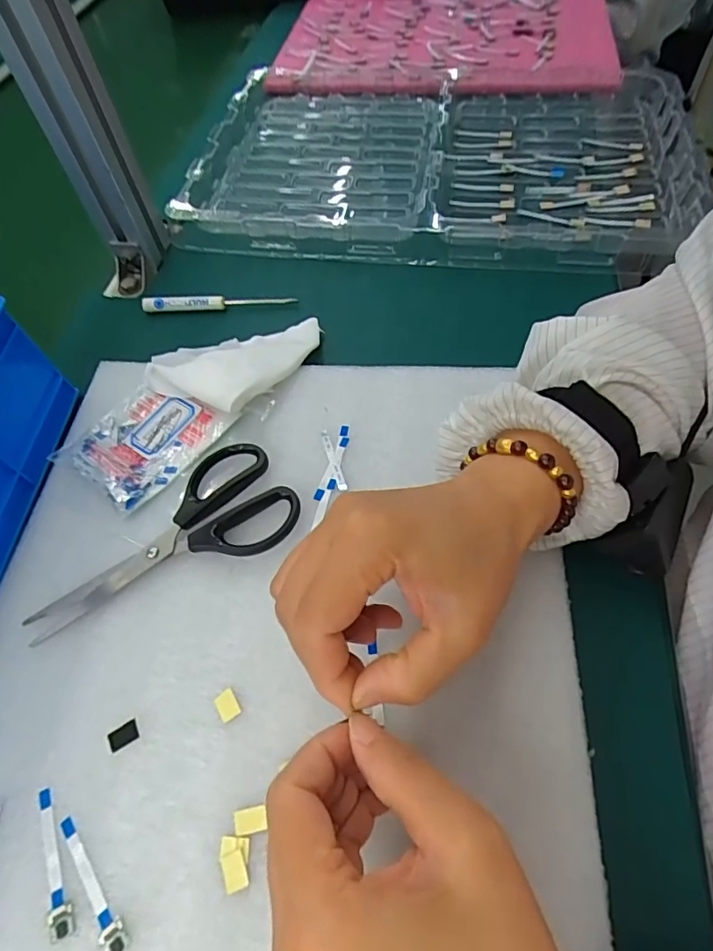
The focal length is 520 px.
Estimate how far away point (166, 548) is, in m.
0.308
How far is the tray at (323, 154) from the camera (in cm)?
55.0
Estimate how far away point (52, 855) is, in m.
0.231
